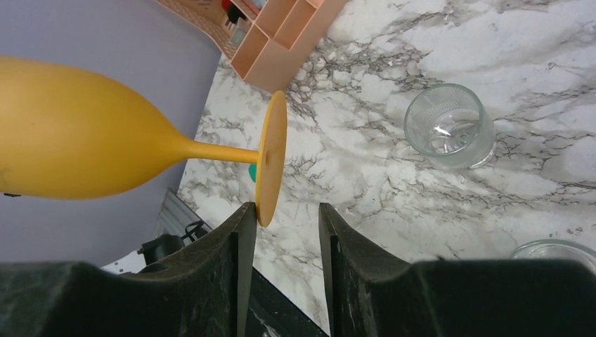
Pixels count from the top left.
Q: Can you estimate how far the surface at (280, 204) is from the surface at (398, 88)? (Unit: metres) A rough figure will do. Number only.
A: 0.27
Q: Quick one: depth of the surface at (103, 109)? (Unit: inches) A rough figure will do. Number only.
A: 6
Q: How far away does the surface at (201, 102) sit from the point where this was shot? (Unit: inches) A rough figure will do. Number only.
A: 31
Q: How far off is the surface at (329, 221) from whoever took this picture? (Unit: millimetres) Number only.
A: 114
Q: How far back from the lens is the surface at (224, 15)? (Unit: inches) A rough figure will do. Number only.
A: 29
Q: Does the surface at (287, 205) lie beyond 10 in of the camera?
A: yes
